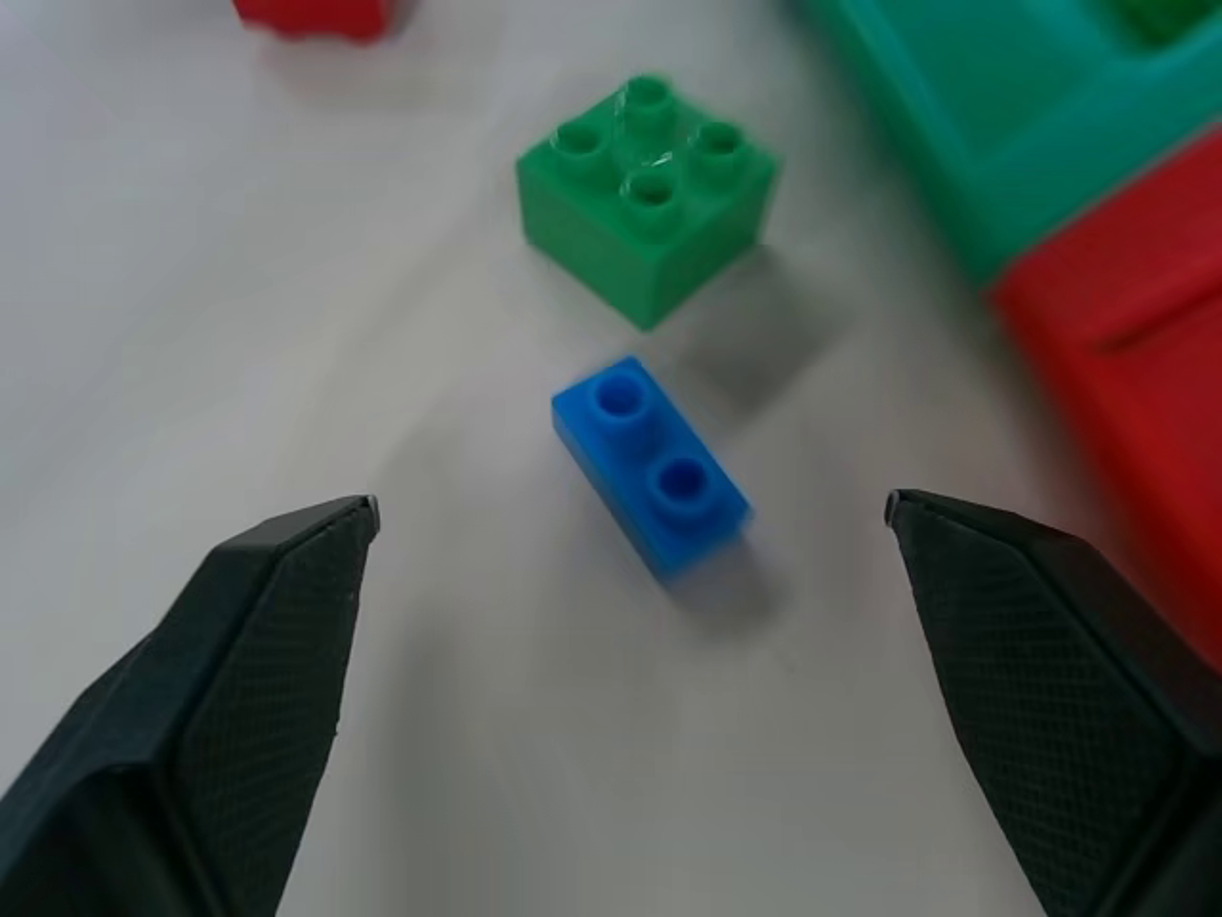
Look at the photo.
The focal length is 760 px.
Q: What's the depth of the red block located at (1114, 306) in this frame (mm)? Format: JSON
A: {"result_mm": 97}
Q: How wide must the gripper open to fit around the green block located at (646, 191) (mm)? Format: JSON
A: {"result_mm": 40}
